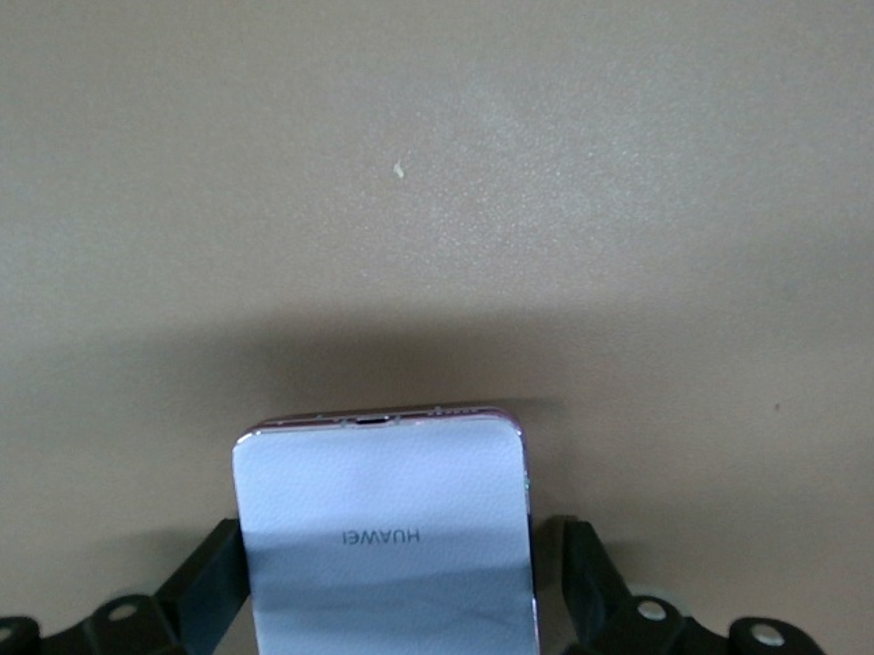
Input: Describe the move, relative to the hand, that would put the fingertips at the white-lavender phone near (384, 519). No need to be exact. Use a full sentence.
Output: In the tool frame, the white-lavender phone near (384, 519) is offset from the fingertips by 0.00 metres to the left, 0.02 metres up and 0.04 metres back.
